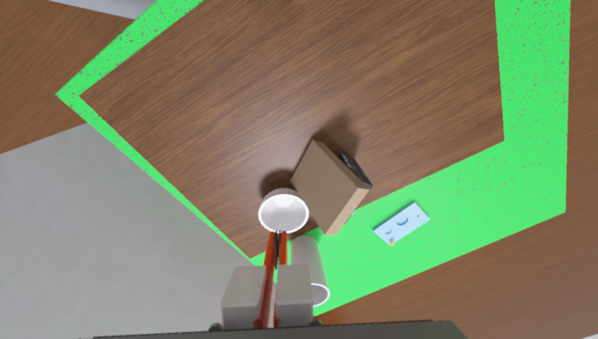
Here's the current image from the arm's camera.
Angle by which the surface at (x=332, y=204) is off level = 67 deg
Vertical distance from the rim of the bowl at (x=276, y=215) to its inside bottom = 4.6 cm
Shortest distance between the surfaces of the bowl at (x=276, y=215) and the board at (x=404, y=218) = 18.1 cm
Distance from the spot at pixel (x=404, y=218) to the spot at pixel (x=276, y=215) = 28.9 cm
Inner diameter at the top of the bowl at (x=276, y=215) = 8.3 cm
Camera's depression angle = 61 deg
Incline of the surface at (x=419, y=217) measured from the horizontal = 0 deg
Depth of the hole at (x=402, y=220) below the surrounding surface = 0.5 cm
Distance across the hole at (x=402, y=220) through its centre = 2.8 cm
